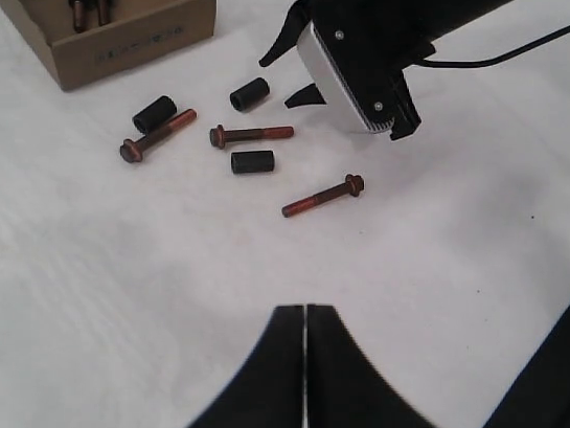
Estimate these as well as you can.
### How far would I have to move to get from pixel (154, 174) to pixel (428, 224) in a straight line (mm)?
229mm

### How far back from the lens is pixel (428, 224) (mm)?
432mm

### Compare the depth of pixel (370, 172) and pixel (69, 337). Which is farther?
Pixel (370, 172)

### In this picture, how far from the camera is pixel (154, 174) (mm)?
414mm

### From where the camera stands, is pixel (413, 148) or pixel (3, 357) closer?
Pixel (3, 357)

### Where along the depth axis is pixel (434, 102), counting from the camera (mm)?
502mm

